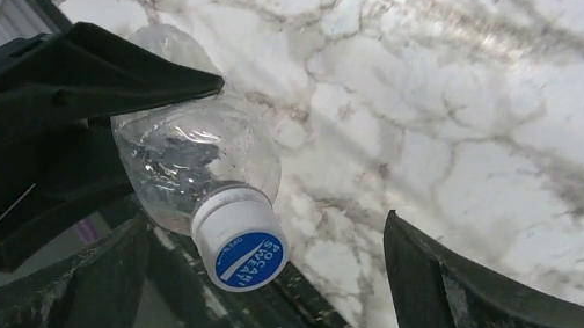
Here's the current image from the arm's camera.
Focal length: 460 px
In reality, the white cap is 0.028 meters wide.
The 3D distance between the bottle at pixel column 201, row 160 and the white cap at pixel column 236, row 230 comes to 0.040 meters.
